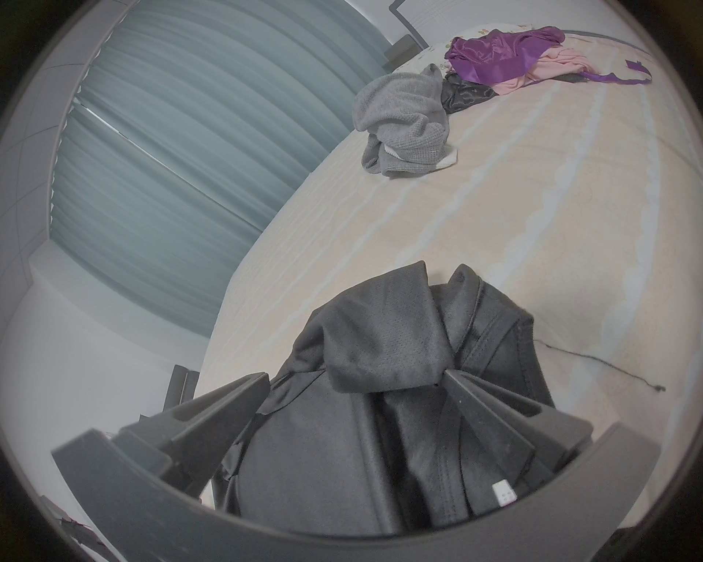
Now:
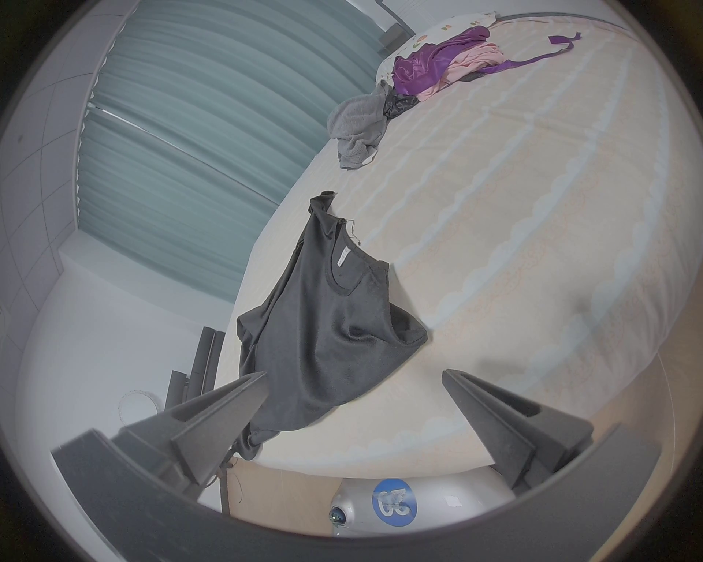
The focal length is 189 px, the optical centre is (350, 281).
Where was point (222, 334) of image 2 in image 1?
[196, 373]
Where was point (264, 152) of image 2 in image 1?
[251, 170]
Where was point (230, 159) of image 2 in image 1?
[212, 175]
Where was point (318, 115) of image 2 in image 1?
[316, 132]
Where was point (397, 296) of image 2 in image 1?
out of view
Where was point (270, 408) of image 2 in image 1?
out of view
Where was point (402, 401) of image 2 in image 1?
out of view
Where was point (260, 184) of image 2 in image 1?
[244, 207]
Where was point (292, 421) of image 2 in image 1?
out of view
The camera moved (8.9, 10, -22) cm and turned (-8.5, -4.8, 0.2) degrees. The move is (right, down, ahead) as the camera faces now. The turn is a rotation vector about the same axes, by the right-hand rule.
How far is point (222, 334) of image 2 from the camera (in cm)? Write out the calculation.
Same point in image 1: (196, 373)
Lens distortion: too large to triangulate
Depth ~ 209.1 cm
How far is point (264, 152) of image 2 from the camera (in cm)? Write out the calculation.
Same point in image 1: (251, 170)
Lens distortion: too large to triangulate
Depth ~ 125.8 cm
